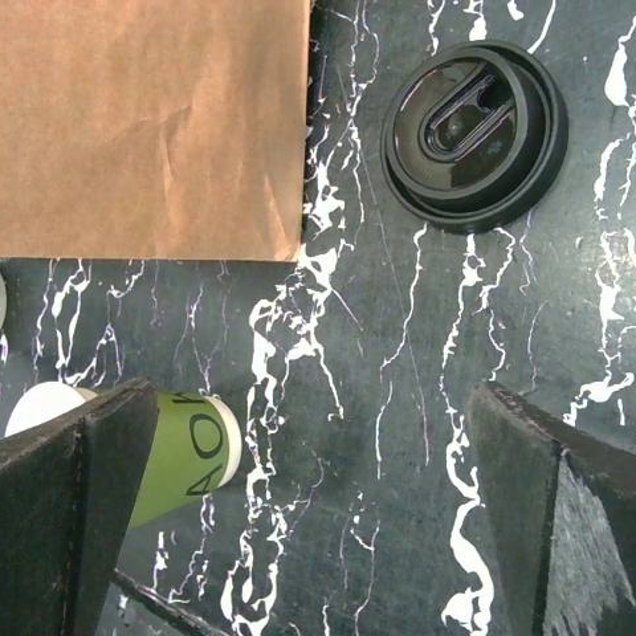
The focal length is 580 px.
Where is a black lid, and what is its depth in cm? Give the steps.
Pixel: (476, 126)
Edges: (406, 206), (542, 69)
Span in pixels = √((542 − 406)² + (206 − 69)²) = 193 px
Real span ≈ 8.7 cm
Depth = focal length × real span ÷ span in pixels = 580 × 8.7 ÷ 193 = 26.1 cm
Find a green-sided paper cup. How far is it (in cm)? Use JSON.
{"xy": [195, 449], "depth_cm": 32.4}
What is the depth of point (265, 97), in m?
0.30
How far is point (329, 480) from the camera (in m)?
0.33
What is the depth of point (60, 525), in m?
0.10
